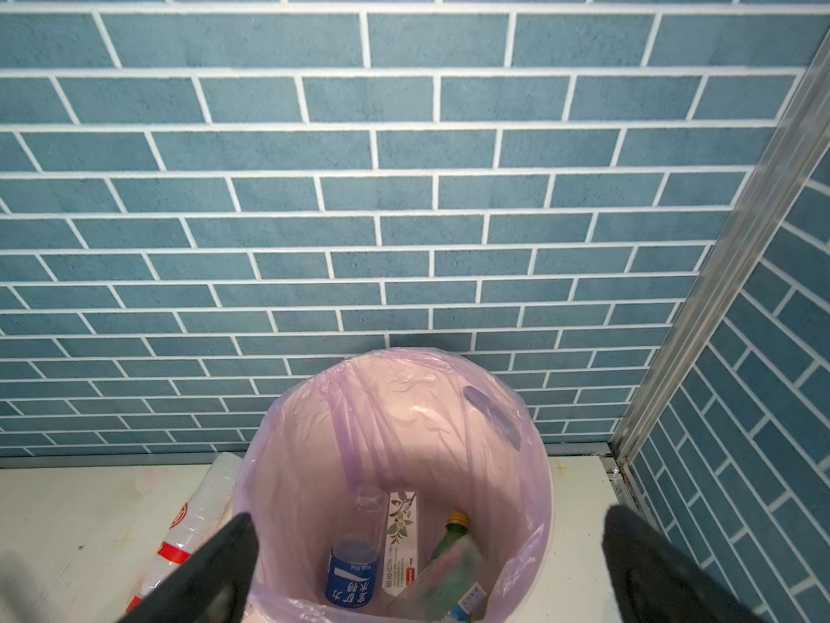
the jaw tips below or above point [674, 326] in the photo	below
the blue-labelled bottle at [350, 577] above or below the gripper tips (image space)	below
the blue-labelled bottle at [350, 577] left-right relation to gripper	left
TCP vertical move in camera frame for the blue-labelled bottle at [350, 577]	down
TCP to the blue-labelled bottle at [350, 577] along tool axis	189 mm
